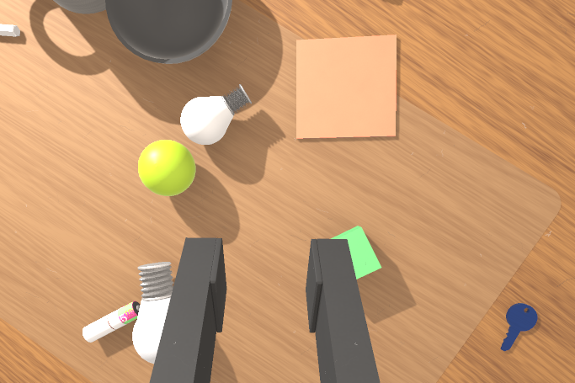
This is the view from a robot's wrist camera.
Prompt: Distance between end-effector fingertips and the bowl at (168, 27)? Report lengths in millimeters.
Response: Looks like 263mm.

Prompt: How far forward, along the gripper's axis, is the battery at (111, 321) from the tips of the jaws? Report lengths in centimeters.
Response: Approx. 10cm.

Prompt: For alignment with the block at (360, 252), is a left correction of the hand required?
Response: no

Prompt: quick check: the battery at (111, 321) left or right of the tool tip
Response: Left, judging by the image.

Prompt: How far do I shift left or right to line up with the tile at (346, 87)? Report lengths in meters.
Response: 0.06m to the right or so.

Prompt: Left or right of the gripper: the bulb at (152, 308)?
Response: Left for the bulb at (152, 308).

